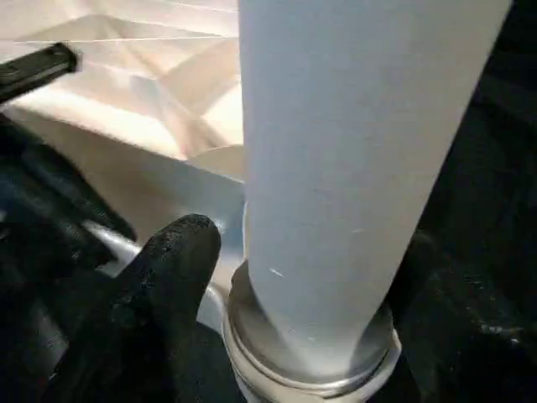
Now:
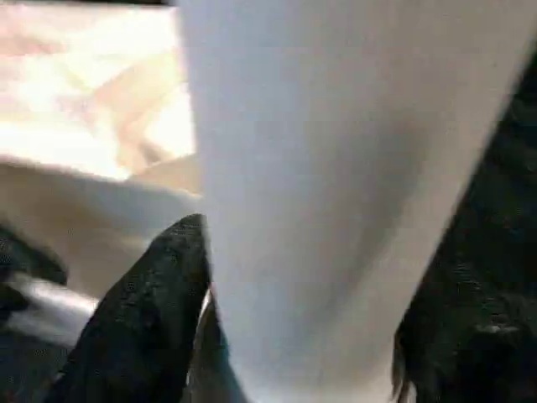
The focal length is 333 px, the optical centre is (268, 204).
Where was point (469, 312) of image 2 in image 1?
on the gripper
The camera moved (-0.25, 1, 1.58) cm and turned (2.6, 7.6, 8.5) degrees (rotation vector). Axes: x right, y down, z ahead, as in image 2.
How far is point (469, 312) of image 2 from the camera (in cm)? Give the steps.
Same point in image 1: it moves with the camera, so can't triangulate
Depth ≈ 6.3 cm
